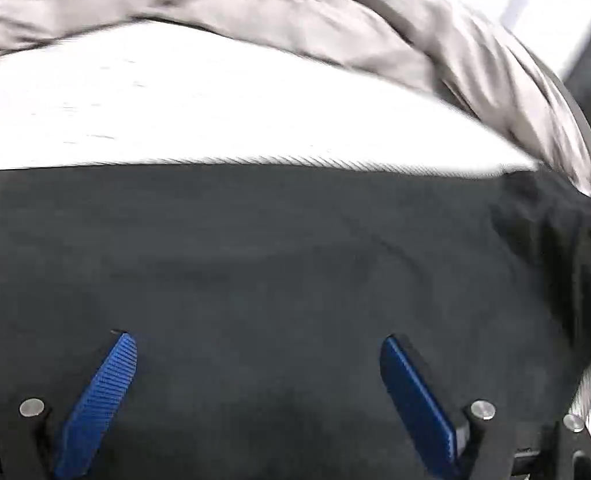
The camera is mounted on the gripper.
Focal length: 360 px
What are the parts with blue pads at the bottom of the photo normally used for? They are gripper fingers, used for grasping and holding objects.
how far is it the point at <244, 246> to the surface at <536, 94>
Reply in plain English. 77.1cm
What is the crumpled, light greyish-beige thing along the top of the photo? Bunched-up fabric
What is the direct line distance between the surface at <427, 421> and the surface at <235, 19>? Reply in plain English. Around 59.6cm, point to point.
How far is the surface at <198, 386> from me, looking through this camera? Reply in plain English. 16.0cm from the camera.
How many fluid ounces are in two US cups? 16 fluid ounces
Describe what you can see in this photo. A large piece of dark fabric lies spread across a white surface, with crumpled light greyish-beige fabric along the top. Two gripper fingers with blue ridged pads reach in from the bottom edge.
